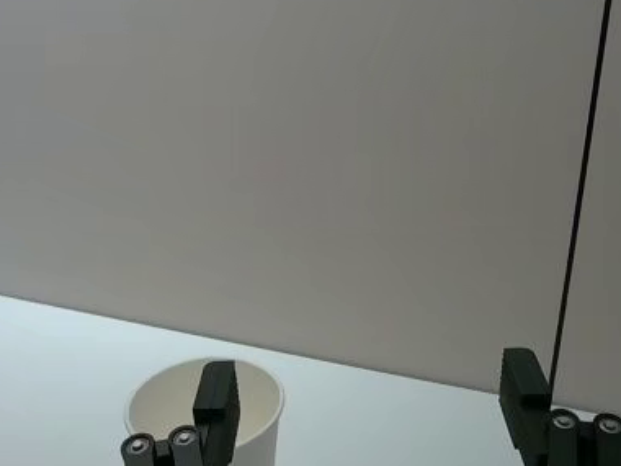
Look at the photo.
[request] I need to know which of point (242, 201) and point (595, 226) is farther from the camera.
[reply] point (242, 201)
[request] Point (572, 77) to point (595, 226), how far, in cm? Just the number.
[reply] 12.7
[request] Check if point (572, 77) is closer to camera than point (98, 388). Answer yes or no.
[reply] yes
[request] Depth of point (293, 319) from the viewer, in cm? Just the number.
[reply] 66.2
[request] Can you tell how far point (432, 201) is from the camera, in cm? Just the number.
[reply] 56.7
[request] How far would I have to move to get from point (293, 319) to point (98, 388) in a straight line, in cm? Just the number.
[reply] 19.3
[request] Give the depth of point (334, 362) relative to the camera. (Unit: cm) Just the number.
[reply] 66.4
